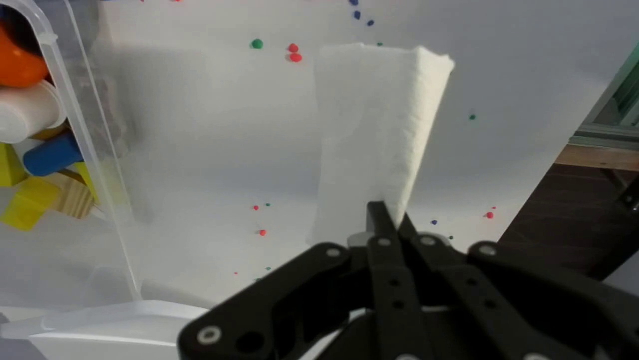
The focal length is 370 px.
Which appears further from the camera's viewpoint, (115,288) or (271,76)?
(115,288)

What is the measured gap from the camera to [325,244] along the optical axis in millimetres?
122

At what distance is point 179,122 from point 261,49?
0.368 ft

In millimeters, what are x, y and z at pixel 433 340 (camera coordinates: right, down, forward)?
(26, 37, 85)

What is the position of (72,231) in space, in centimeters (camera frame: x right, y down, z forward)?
(-31.6, 6.3, 46.6)

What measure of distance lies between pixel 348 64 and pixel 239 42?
6.95 inches

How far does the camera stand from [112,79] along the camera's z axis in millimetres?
314

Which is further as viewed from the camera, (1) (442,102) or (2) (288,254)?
(2) (288,254)

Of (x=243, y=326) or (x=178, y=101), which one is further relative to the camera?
(x=178, y=101)

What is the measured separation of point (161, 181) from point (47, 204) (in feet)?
0.439

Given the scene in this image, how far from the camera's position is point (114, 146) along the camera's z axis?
0.315 meters

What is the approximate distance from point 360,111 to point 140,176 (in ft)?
1.053

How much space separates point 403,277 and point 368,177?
0.071m

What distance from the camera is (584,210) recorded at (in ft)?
5.382

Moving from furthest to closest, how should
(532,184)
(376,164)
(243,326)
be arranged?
1. (532,184)
2. (376,164)
3. (243,326)

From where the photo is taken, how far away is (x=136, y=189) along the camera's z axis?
1.346ft

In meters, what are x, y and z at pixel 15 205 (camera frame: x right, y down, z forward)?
(-0.334, 0.026, 0.401)

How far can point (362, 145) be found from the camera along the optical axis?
0.540 feet

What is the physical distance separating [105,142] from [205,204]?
0.509 feet

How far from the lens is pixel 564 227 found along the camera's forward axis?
1.713 meters

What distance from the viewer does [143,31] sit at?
0.297 meters

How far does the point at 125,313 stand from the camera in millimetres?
396

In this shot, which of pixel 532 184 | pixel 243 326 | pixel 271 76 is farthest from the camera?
pixel 532 184
